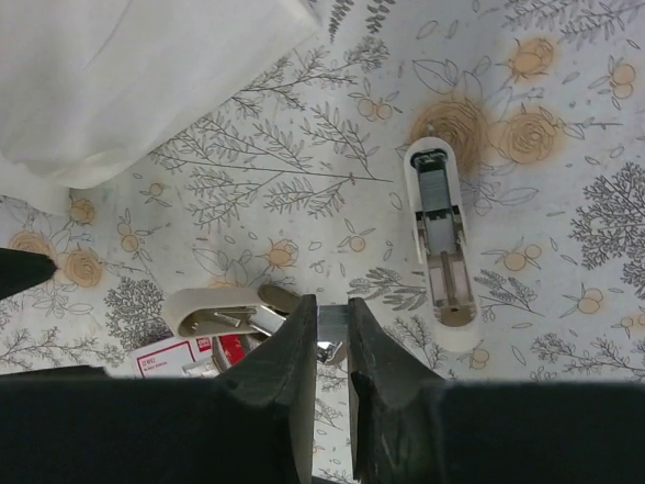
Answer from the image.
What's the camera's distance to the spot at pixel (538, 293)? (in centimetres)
The spot at pixel (538, 293) sits about 23.7 cm away.

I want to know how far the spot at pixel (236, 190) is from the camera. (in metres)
0.263 m or so.

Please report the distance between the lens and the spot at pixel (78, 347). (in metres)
Looks like 0.311 m.

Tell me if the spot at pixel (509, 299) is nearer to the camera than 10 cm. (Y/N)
N

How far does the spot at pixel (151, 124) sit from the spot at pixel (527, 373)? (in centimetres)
About 25.5 cm.

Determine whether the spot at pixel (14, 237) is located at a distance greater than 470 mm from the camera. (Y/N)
N

